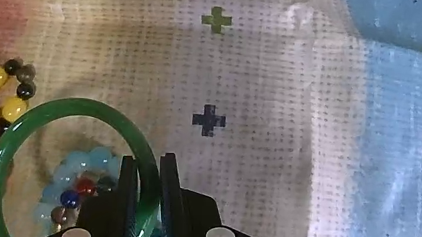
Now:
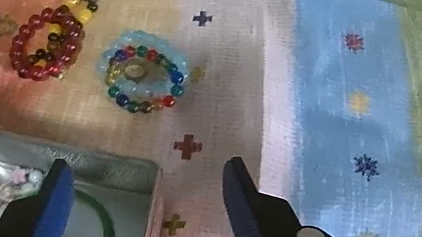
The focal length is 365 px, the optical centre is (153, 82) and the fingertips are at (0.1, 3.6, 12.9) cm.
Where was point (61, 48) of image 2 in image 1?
out of view
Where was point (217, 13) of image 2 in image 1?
[233, 110]
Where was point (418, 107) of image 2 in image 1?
out of view
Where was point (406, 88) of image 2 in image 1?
out of view
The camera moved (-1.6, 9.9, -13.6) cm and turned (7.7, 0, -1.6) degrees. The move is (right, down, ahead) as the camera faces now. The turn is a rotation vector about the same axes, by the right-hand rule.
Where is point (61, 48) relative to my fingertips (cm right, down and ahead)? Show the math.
Match in image 1: out of view, so can't triangulate
Depth by eye ≈ 30.0 cm
Right of the camera ≈ -7.8 cm
Down from the camera ≈ -2.8 cm
From the fingertips = (right, down, depth) − fingertips = (-7.8, -2.8, 30.0) − (0.1, 3.6, 12.9) = (-7.9, -6.4, 17.1) cm
Between the fingers? no
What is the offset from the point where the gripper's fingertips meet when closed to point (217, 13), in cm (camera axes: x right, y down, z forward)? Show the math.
Match in image 1: (233, 110)
Lens distortion: small
Corrected for the turn = (233, 110) rotated by (-7.7, 0, 1.6) degrees = (233, 162)
Shift in y = 162 − 13 = 149 px
Pixels from centre = 162 − 82 = 80 px
Depth = (focal length × move down − pixels from centre × move ahead) / shift = (365 × 9.9 − 80 × (-13.6)) / 149 = (3613.5 − (-1088)) / 149 = 4701.5 / 149 = 31.6 cm
Right of the camera = (x − centre x) × depth / focal length = (217 − 153) × 31.6 / 365 = 5.5 cm
Down from the camera = (y − centre y) × depth / focal length = (13 − 82) × 31.6 / 365 = -6.0 cm
From the fingertips = (right, down, depth) − fingertips = (5.5, -6.0, 31.6) − (0.1, 3.6, 12.9) = (5.4, -9.6, 18.7) cm
Between the fingers? no
